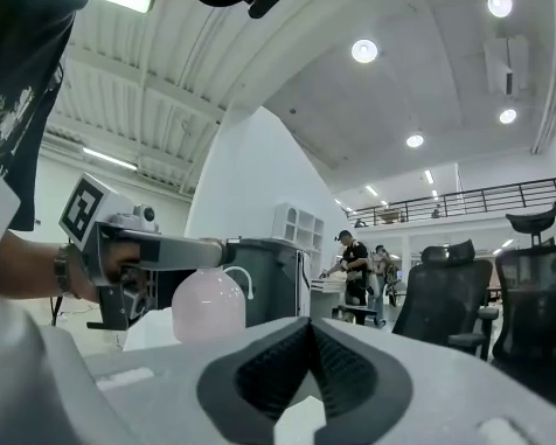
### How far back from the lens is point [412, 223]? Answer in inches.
About 187.6 in.

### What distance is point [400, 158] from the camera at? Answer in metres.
About 5.637 m.

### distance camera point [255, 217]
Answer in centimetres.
About 271.5 cm.

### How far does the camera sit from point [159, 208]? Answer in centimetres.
About 412.9 cm.

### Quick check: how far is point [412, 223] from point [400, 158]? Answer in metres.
About 2.746 m.

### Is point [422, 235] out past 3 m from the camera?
Yes.

